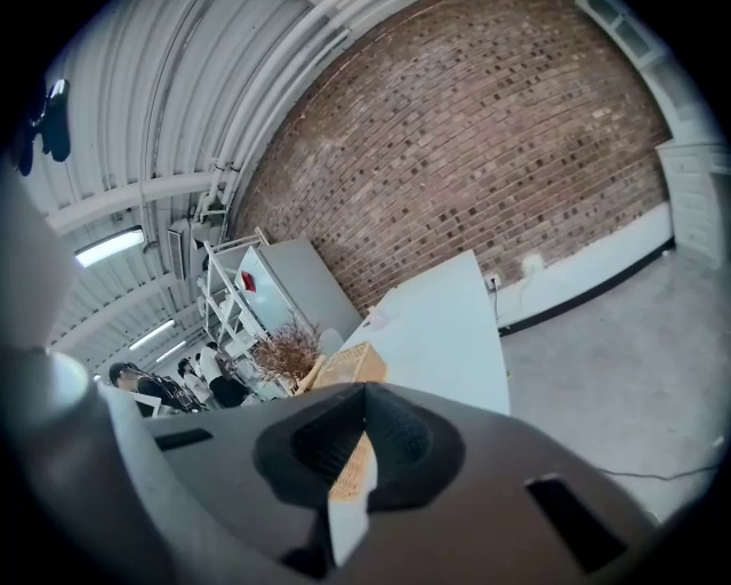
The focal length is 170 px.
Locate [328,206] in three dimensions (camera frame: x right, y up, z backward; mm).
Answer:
(-310, 718, -1299)

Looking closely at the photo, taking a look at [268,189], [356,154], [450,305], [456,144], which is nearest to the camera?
[450,305]

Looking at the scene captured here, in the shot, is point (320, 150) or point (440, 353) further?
point (320, 150)

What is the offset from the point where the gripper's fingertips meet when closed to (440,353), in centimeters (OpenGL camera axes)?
(16.9, -7.7, -24.5)

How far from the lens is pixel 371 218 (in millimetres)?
1205

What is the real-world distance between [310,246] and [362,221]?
51.5 centimetres

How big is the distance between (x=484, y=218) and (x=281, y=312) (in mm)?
1471

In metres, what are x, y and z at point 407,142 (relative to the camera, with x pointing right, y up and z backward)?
(0.259, 0.969, -0.875)

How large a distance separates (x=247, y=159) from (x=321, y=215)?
0.96 metres

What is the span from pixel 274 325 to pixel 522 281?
71.61 inches

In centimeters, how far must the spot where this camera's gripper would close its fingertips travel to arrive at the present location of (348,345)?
65.7

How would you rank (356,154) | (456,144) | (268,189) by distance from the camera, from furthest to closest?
(268,189), (356,154), (456,144)

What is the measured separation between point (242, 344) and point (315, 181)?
2.01 m

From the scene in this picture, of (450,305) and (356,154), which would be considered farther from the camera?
(356,154)

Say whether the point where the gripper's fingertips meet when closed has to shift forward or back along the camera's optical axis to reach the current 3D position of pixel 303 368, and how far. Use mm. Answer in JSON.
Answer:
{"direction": "forward", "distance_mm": 324}

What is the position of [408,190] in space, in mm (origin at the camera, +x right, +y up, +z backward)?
(274, 685, -1018)

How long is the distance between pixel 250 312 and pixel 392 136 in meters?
1.71

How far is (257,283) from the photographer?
3.659 feet

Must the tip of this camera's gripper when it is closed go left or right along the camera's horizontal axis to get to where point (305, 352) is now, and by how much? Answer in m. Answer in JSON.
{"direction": "left", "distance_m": 0.156}

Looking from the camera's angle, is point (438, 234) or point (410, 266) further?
point (410, 266)

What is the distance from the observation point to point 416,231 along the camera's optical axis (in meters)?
1.12

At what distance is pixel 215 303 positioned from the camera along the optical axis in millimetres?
1786

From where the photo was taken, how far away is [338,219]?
1313 millimetres

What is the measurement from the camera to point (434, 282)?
78.6 centimetres

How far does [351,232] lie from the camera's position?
131.9 cm

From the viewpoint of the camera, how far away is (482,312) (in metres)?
0.37

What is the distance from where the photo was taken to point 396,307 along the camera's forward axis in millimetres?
804
